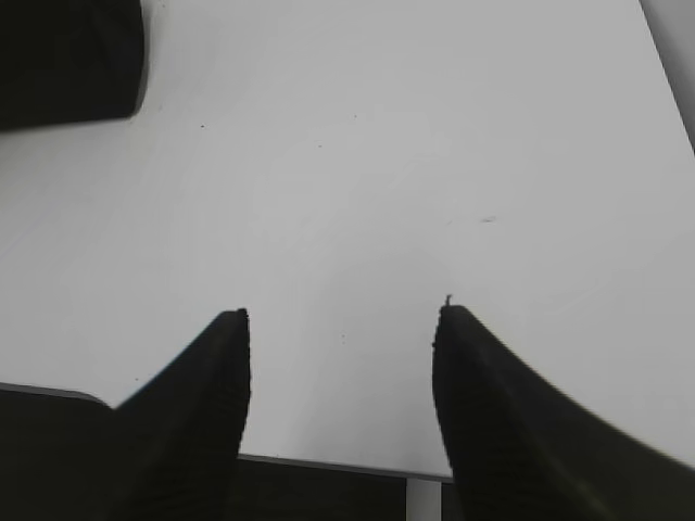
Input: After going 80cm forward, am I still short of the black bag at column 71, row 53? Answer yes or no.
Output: no
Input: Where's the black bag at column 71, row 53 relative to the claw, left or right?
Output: left
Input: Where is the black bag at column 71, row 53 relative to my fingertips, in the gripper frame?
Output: left: 19.1cm, up: 3.6cm, forward: 31.4cm
